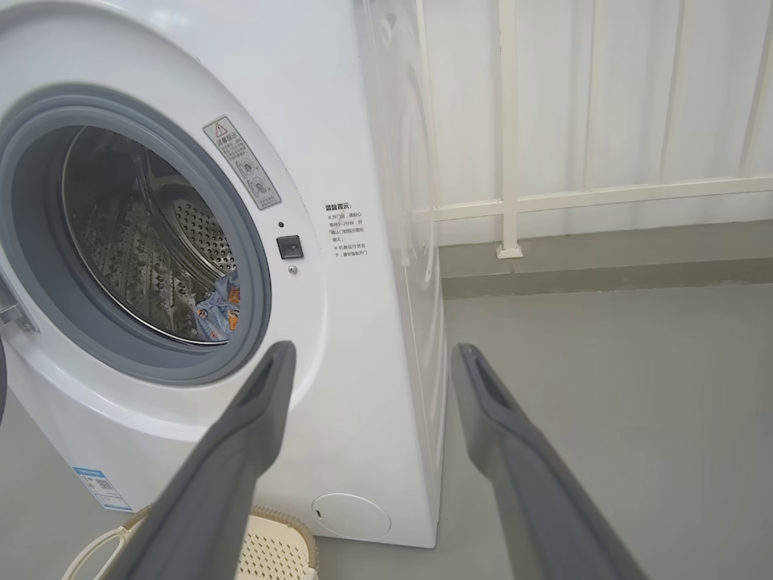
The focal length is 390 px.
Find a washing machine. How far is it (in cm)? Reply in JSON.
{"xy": [81, 280], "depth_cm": 50.2}
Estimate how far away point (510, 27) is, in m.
0.86
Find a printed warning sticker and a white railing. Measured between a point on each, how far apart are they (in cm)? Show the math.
Printed warning sticker: at (221, 131), depth ≈ 31.8 cm
White railing: at (510, 204), depth ≈ 105.6 cm
Difference across the image ≈ 52.7 cm
Depth difference = 105.6 − 31.8 = 73.8 cm
Straight-line distance = √(difference across the image² + depth difference²) = √(52.7² + 73.8²) = 90.7 cm
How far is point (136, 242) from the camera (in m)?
0.68
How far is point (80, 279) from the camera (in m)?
0.50
